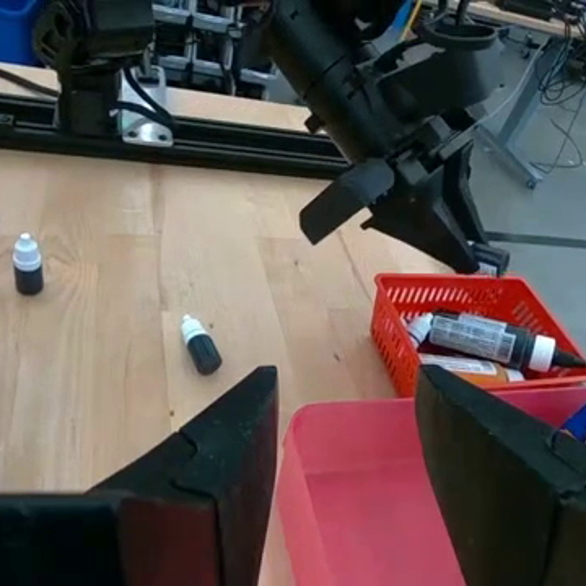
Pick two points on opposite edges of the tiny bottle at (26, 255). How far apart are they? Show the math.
Physical span ≈ 4.4 cm
Endpoints: (25, 233), (30, 293)
Apparent span = √((30 - 25)² + (293 - 233)²) = 60 px
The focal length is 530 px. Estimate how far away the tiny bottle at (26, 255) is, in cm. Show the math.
Depth = focal length · physical span / apparent span = 530 · 4.4 / 60 = 38.9 cm
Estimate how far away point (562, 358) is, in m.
0.400
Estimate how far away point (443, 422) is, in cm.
8.9
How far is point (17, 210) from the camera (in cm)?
44.4
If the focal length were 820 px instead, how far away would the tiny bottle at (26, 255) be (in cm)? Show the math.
Depth = focal length · physical span / apparent span = 820 · 4.4 / 60 = 60.1 cm
